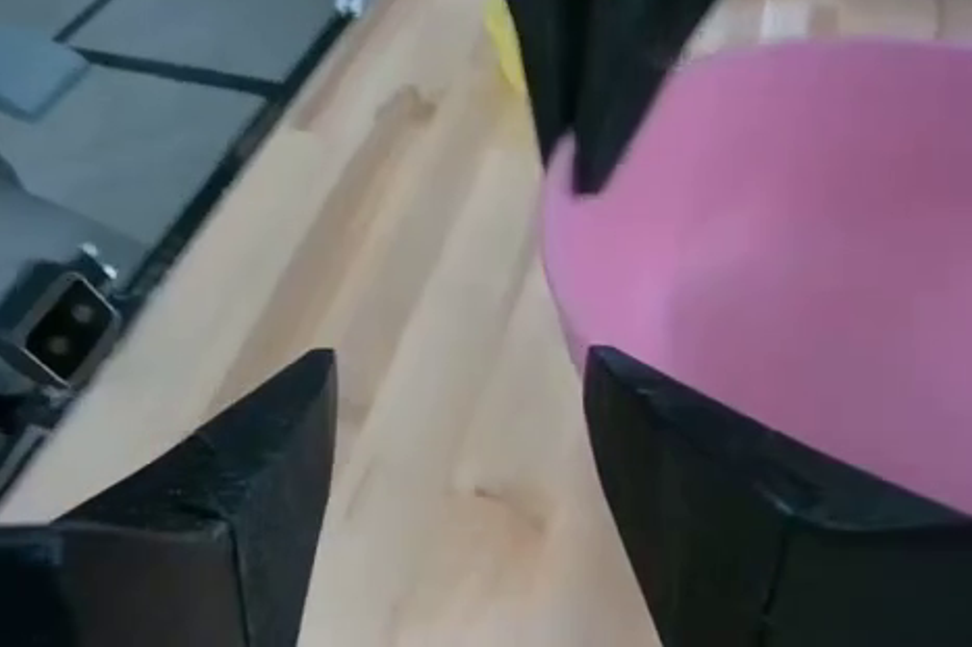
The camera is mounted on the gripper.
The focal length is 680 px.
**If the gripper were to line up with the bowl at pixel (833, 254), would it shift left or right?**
right

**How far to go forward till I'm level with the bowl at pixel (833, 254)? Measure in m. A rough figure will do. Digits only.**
0.08

